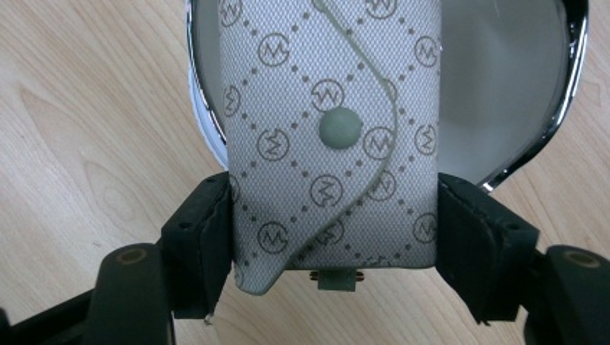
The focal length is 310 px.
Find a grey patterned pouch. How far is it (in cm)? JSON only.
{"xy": [331, 62], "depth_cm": 7.6}
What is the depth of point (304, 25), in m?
0.075
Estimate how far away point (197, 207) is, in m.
0.076
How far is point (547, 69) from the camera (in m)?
0.097
